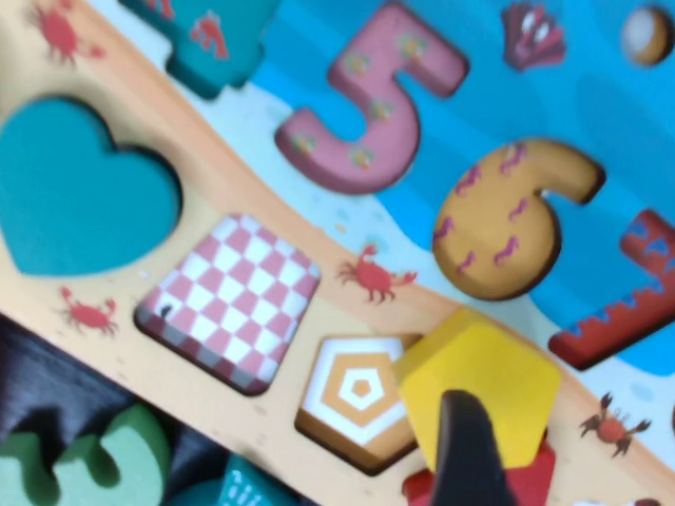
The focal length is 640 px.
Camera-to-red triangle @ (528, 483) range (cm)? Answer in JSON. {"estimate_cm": 13}
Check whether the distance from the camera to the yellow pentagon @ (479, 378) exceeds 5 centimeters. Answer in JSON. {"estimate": true}
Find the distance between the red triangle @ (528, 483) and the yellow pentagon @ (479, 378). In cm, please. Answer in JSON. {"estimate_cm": 3}
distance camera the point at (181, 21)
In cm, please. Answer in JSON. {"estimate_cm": 11}
